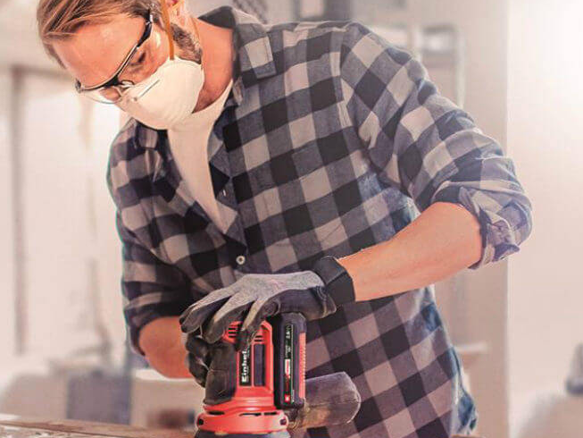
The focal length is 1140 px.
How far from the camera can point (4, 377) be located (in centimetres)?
488

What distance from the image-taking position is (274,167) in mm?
1782

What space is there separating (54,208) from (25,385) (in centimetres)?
78

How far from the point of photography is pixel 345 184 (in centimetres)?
175

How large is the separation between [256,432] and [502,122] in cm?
196

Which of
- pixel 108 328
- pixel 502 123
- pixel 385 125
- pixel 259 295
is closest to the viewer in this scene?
pixel 259 295

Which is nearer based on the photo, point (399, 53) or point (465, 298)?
point (399, 53)

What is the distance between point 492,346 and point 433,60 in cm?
83

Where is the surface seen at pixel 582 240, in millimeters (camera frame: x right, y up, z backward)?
(866, -65, -3419)

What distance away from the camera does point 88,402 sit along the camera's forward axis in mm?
4586

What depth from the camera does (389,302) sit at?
177 cm

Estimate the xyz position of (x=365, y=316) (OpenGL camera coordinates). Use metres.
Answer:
(0.11, -0.15, -1.77)

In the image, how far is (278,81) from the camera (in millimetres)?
1765

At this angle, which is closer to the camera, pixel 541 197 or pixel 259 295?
pixel 259 295

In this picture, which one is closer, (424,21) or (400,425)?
(400,425)

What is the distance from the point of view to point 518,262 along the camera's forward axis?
331 cm

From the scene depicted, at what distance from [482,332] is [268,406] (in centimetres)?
189

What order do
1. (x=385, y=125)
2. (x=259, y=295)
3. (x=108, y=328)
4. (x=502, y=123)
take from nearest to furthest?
(x=259, y=295) < (x=385, y=125) < (x=502, y=123) < (x=108, y=328)

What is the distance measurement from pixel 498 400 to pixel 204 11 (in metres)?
1.47

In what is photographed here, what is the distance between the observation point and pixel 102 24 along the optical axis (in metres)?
1.63

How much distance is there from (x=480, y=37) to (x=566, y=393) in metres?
1.05

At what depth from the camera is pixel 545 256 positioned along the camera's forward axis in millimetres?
3347

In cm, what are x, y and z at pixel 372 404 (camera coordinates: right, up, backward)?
(13, -29, -180)
